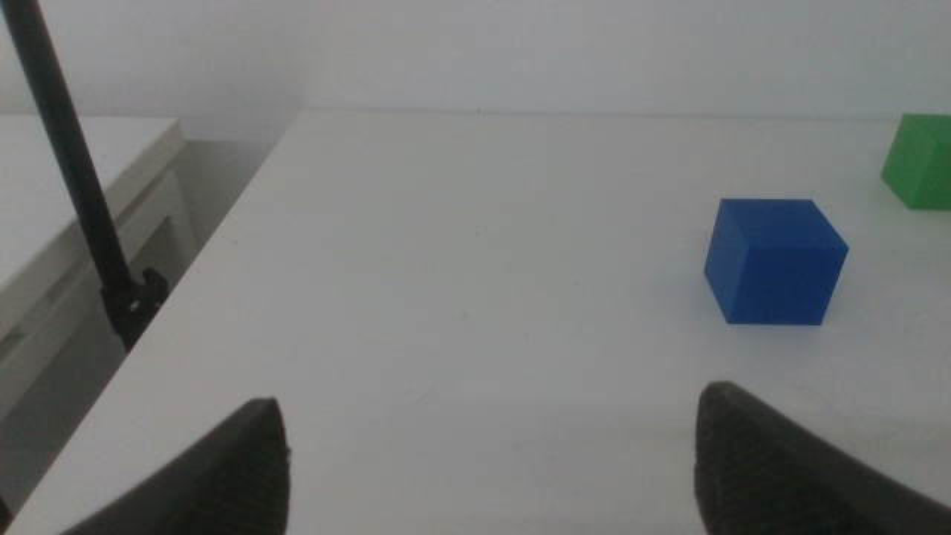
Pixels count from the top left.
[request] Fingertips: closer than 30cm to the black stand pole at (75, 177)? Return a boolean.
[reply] False
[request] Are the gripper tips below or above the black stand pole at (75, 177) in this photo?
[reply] Below
